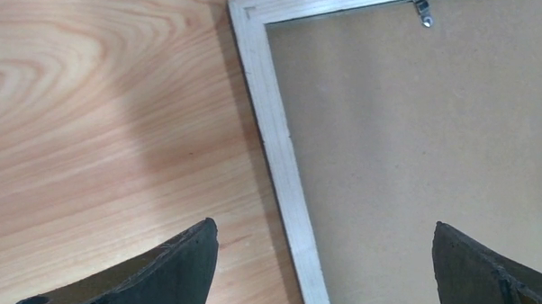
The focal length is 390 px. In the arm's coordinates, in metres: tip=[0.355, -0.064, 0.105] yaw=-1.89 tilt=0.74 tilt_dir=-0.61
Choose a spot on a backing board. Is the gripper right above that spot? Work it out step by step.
Backing board: pixel (504, 122)
Spot straight below the gripper: (288, 187)
Offset right in the image ≈ 0.157 m
Offset up in the image ≈ 0.038 m
Image right, in the arm's axes = (cos(yaw), sin(yaw)) = (cos(-1.89), sin(-1.89)) = (-0.314, -0.949)
Image up, in the arm's axes = (-sin(yaw), cos(yaw)) = (0.949, -0.314)
Move = offset right * image right + offset up * image up = 0.157 * (-0.314, -0.949) + 0.038 * (0.949, -0.314) = (-0.013, -0.161) m
Goal = tip + move = (0.355, -0.064) + (-0.013, -0.161) = (0.342, -0.225) m
Length of the move = sqrt((-0.013)^2 + (-0.161)^2) = 0.162 m
Lined up (within 0.02 m)? 0.162 >= 0.02, so no
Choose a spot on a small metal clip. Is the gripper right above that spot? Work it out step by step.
Small metal clip: pixel (422, 4)
Spot straight below the gripper: (288, 187)
Offset right in the image ≈ 0.086 m
Offset up in the image ≈ 0.110 m
Image right, in the arm's axes = (cos(yaw), sin(yaw)) = (cos(-1.89), sin(-1.89)) = (-0.314, -0.949)
Image up, in the arm's axes = (-sin(yaw), cos(yaw)) = (0.949, -0.314)
Move = offset right * image right + offset up * image up = 0.086 * (-0.314, -0.949) + 0.110 * (0.949, -0.314) = (0.077, -0.116) m
Goal = tip + move = (0.355, -0.064) + (0.077, -0.116) = (0.432, -0.180) m
Length of the move = sqrt(0.077^2 + (-0.116)^2) = 0.139 m
Lined up (within 0.02 m)? 0.139 >= 0.02, so no
